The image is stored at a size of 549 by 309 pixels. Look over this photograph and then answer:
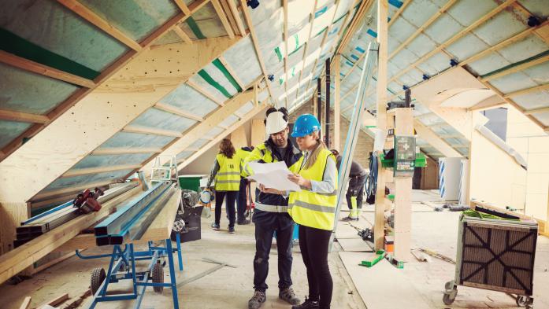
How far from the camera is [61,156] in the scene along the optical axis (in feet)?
8.35

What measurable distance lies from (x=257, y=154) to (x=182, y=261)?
70.5 inches

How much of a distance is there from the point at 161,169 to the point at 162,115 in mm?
2304

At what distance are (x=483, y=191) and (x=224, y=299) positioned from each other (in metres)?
6.84

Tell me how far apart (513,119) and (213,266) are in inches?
269

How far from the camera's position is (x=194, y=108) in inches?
158

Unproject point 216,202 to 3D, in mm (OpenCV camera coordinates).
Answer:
(-959, 791, 4793)

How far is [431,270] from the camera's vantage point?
10.9 feet

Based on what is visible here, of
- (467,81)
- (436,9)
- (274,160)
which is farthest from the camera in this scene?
(467,81)

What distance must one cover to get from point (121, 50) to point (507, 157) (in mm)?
8032

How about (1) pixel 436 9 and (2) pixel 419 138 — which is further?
(2) pixel 419 138

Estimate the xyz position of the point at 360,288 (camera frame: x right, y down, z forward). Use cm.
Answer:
(84, 131, 285)

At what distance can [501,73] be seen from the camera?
4.31 m

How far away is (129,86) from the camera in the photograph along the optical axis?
2.66m

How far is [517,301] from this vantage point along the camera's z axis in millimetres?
2584

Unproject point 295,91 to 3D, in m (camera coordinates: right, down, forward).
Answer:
(0.69, -2.05, 9.46)

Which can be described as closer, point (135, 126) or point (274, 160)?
point (274, 160)

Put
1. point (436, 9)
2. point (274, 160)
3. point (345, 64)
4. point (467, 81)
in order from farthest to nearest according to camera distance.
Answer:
1. point (345, 64)
2. point (467, 81)
3. point (436, 9)
4. point (274, 160)

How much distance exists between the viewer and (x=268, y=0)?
2.54 metres

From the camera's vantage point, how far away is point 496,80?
4.57 metres

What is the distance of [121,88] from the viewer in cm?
264

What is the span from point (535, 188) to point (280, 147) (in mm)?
5440
